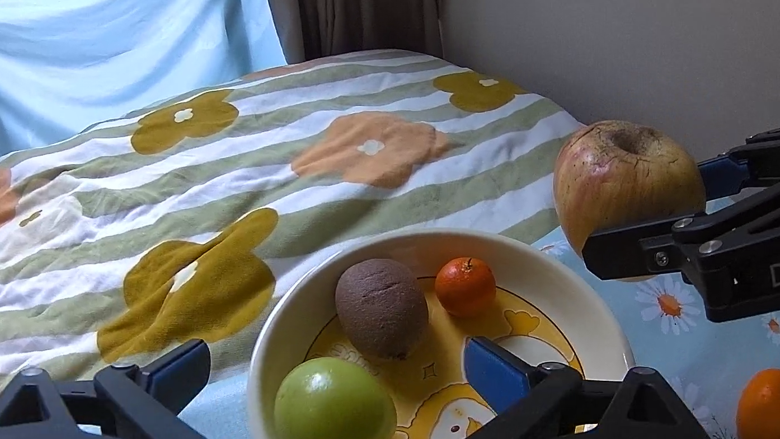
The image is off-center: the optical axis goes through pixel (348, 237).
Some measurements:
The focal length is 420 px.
- Can you work out the 3D position of the small bright tangerine relative to the camera? Please use x right, y down, z forward and give the numbers in centimetres.
= 7.3, 2.2, 23.1
